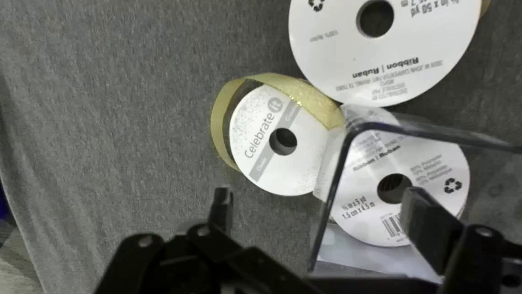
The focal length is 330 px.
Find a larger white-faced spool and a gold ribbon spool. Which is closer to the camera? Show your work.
Larger white-faced spool: at (329, 54), depth ~ 20.8 cm
Gold ribbon spool: at (261, 123), depth ~ 24.3 cm
Depths: 20.8 < 24.3
Answer: larger white-faced spool
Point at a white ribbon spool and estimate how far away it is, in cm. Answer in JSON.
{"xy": [437, 164], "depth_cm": 19.6}
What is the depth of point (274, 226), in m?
0.300
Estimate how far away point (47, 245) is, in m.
0.442
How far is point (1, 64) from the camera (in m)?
0.352
